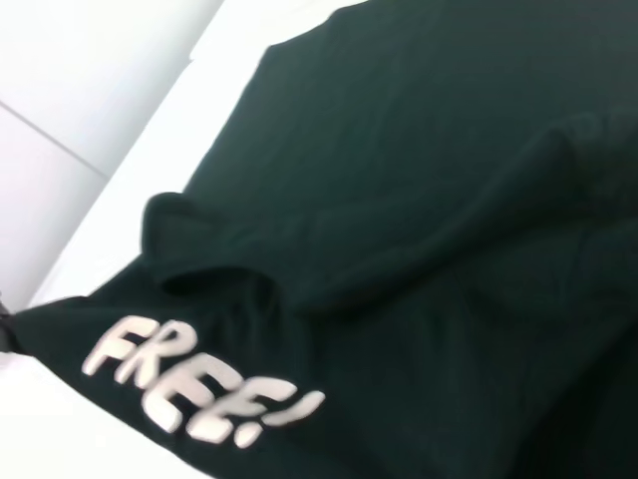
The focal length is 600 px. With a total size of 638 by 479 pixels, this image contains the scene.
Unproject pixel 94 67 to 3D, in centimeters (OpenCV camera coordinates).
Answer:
(-34.4, -25.9, 91.0)

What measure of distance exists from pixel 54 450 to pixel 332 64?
42.3 centimetres

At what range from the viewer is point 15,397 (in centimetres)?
64.7

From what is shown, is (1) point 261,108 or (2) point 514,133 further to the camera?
(1) point 261,108

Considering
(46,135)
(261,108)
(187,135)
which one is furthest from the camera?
(46,135)

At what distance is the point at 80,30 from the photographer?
0.893m

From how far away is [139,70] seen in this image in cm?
95.2

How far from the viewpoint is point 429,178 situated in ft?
1.307

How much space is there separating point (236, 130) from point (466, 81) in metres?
0.282

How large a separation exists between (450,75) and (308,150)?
0.130 metres

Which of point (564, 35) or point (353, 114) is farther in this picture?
point (353, 114)

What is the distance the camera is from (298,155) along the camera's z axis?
50.8cm

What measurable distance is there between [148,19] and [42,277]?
42.8 cm

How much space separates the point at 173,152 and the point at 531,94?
0.473 meters

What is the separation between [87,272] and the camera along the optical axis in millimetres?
714

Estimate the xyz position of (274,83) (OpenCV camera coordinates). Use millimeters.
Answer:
(-52, -164, 629)

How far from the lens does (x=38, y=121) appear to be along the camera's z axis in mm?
866

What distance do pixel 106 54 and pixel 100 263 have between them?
38.4 cm

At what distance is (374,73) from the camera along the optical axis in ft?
1.636

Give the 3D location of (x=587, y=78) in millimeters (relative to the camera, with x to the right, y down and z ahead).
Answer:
(160, -99, 372)

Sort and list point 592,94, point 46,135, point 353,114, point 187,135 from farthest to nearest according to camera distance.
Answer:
1. point 46,135
2. point 187,135
3. point 353,114
4. point 592,94

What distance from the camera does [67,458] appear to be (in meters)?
0.500

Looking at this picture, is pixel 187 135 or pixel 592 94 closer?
pixel 592 94
